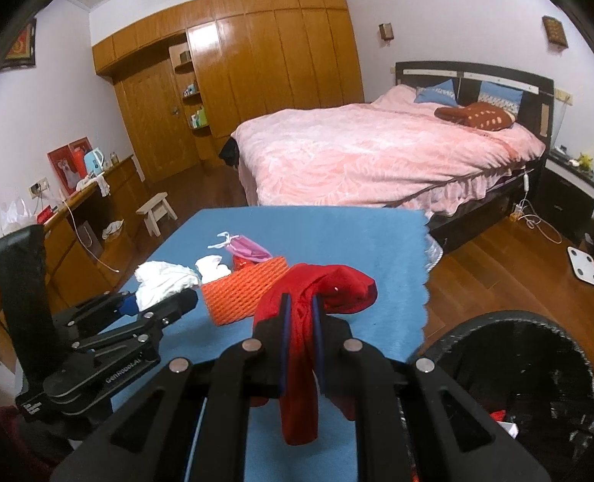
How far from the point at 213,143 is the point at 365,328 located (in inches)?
127.95

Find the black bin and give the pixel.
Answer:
(529, 375)

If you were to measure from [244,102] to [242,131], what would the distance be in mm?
1552

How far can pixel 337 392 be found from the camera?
0.062 metres

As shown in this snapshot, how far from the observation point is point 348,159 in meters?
0.699

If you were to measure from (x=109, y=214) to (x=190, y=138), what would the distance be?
7.124ft

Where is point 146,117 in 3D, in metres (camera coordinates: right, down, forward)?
(-2.276, -1.873, 2.643)

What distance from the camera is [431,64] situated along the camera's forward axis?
1589 millimetres

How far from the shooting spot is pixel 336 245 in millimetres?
408

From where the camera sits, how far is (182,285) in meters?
0.165

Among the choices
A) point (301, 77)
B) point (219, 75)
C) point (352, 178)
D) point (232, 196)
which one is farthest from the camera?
point (301, 77)

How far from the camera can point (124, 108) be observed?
2404 mm

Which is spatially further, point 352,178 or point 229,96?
point 229,96

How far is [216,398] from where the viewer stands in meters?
0.052

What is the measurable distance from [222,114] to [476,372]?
3.229 meters

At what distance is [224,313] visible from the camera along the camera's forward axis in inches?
11.89

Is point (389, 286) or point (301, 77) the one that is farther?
point (301, 77)

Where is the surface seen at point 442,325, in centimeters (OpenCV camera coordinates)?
(53.5, 31.2, 70.5)
